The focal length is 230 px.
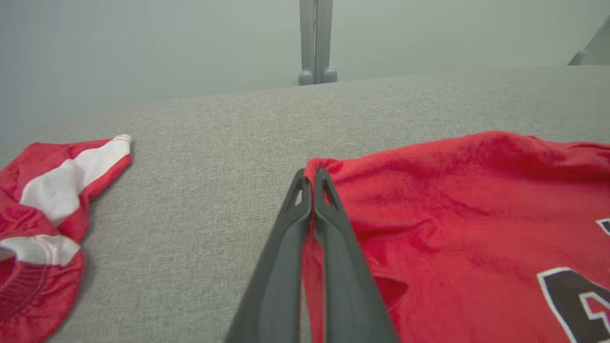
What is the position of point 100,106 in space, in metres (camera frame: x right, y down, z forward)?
(-0.511, -0.144, 0.566)

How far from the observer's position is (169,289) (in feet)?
0.449

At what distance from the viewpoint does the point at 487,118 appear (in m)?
0.239

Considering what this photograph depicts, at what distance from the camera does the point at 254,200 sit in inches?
6.95

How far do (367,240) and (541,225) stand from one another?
125 mm

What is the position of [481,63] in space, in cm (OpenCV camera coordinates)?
(54.4, -31.1, 69.9)

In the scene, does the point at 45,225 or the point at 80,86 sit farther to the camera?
the point at 80,86

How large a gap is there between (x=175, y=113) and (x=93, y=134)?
90 mm

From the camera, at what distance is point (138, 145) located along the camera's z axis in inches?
9.06

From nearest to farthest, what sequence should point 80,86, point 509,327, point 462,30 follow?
point 509,327 → point 80,86 → point 462,30

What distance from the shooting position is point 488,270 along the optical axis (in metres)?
0.139

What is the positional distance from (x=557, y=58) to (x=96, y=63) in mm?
1366

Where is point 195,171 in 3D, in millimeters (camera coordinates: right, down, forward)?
(-94, 6, 200)

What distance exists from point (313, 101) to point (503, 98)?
226 millimetres

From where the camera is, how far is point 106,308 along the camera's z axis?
13.0 centimetres

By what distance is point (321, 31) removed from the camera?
550 mm

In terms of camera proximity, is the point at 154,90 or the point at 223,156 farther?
the point at 154,90

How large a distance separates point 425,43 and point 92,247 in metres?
0.767

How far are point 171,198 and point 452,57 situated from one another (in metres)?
0.797

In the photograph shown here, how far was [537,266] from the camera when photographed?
139 mm

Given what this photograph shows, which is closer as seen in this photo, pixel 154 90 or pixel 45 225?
pixel 45 225

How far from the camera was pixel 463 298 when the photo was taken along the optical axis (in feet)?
0.427

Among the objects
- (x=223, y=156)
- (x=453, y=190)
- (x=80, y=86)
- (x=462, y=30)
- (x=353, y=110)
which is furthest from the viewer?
(x=462, y=30)
